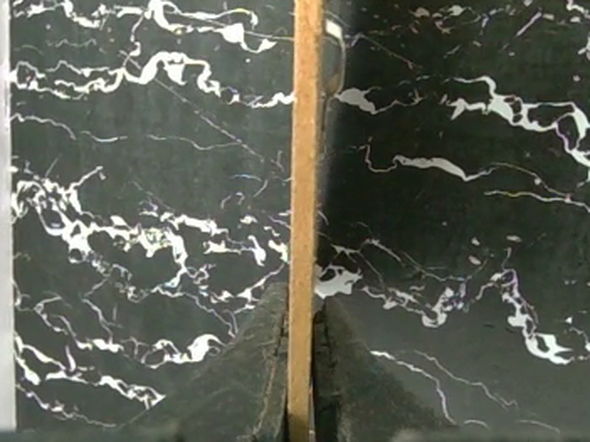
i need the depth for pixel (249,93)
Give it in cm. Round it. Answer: roughly 52 centimetres
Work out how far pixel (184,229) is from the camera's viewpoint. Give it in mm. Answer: roughly 571 millimetres
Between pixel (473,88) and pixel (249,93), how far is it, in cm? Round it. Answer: roughly 16 centimetres
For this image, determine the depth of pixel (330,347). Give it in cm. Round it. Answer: roughly 11 centimetres
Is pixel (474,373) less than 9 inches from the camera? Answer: no
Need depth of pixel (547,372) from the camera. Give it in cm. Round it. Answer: roughly 43 centimetres
